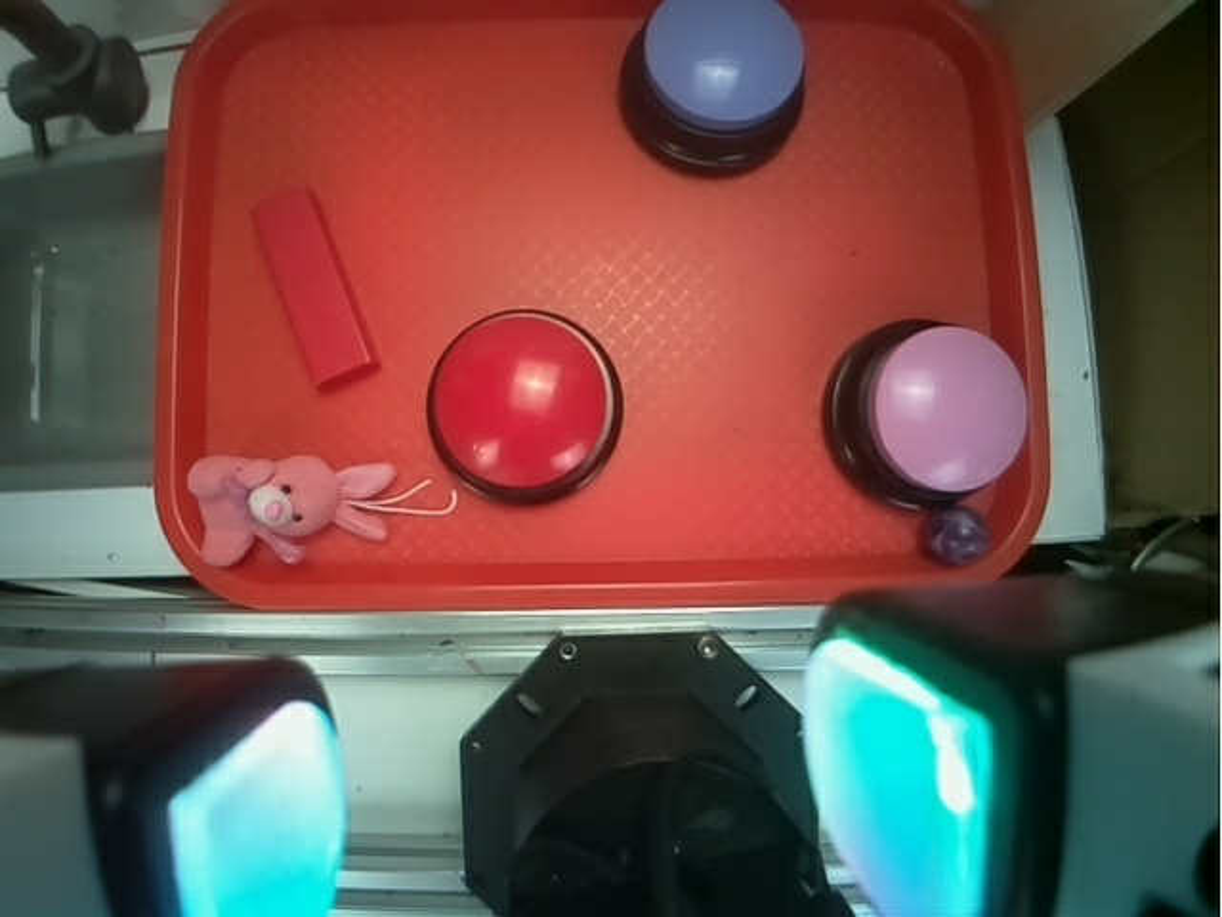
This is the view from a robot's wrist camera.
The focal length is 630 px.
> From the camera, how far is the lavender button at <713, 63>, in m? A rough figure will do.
0.26 m.
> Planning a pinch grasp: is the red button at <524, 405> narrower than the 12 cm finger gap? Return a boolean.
True
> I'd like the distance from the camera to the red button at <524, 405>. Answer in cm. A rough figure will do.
26 cm.
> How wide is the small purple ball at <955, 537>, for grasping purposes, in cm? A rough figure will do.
3 cm.
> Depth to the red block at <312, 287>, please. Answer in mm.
283 mm.
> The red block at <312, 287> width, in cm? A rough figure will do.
3 cm.
